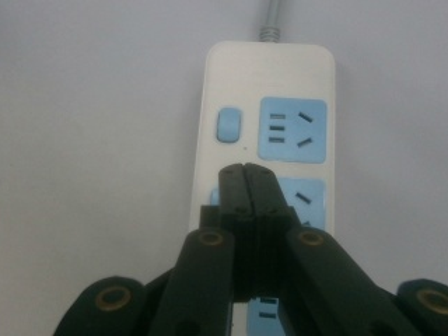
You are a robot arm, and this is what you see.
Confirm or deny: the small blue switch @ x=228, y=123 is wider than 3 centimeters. No.
